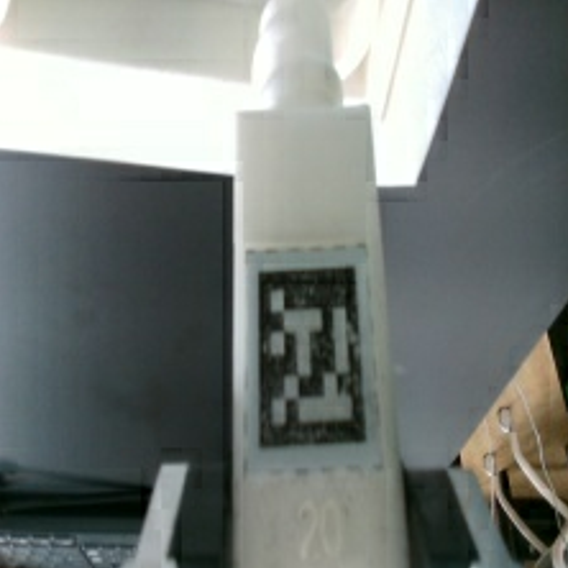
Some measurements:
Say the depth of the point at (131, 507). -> 42.4 cm
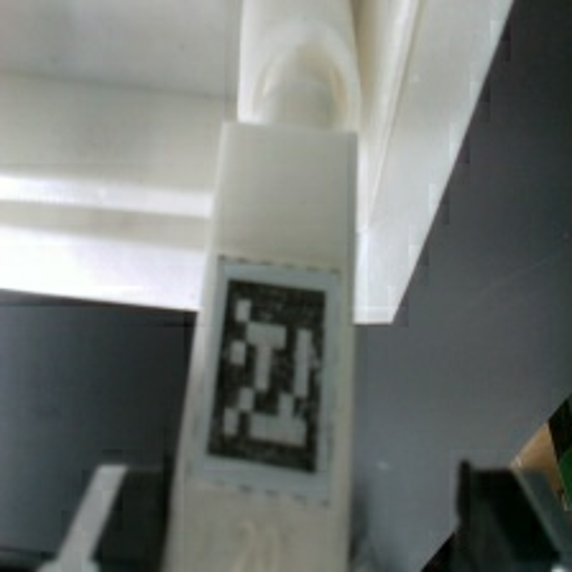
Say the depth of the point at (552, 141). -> 15.5 cm
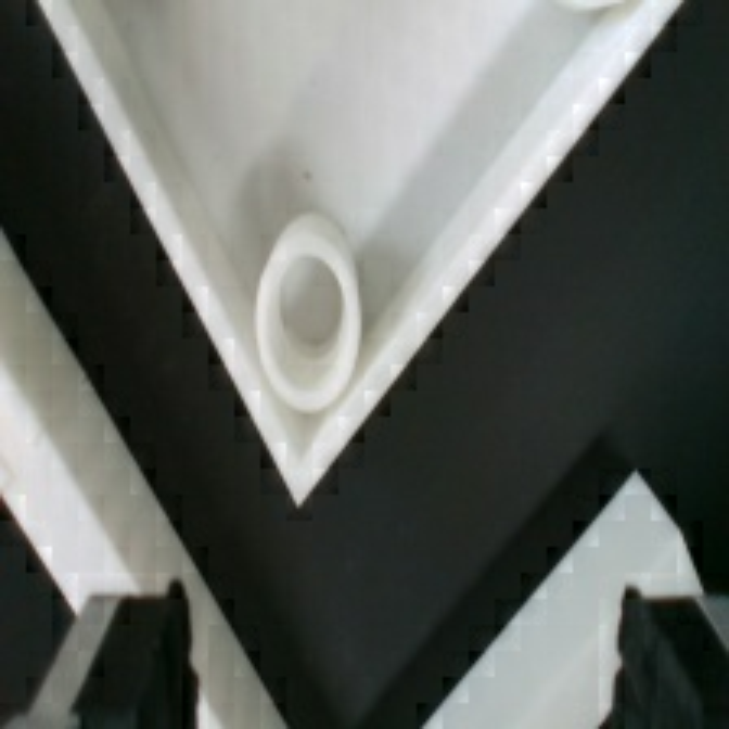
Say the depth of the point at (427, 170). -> 18.0 cm
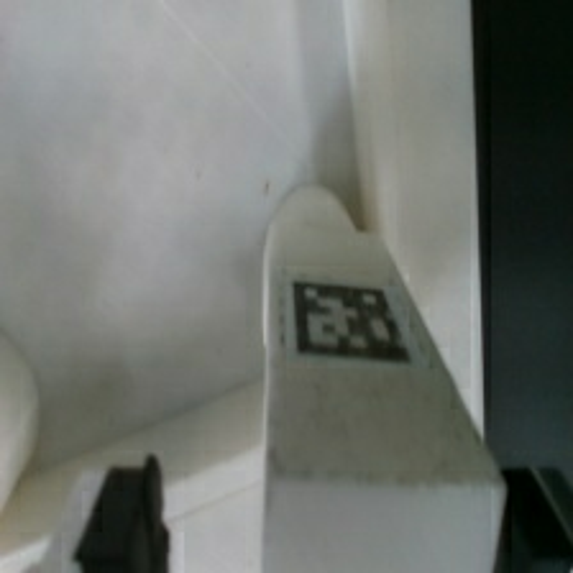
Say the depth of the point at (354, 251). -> 10.4 cm
